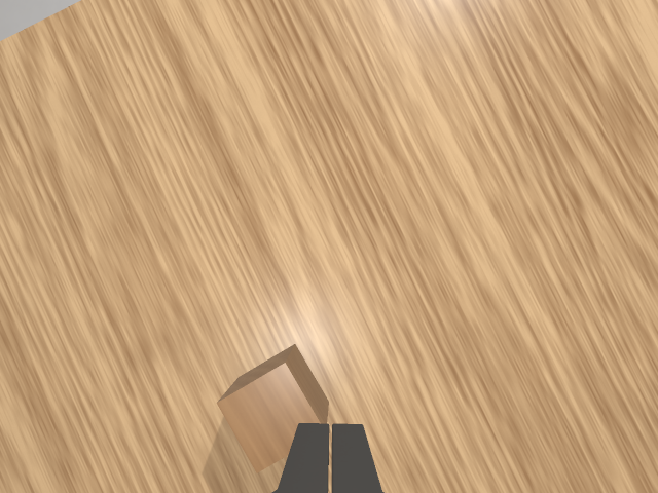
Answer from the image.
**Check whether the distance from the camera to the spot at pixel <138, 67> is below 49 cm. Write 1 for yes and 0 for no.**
1

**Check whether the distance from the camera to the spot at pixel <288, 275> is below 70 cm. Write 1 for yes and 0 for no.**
1

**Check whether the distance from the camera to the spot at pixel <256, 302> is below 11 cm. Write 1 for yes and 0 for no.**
0

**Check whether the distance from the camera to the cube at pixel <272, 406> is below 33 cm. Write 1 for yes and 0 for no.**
1

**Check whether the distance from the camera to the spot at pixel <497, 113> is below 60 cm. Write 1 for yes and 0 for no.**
1

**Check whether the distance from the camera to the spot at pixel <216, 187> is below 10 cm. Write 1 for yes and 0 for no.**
0

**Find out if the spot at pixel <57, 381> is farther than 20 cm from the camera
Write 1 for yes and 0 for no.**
1

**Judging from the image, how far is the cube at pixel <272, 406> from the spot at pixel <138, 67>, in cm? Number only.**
26.1

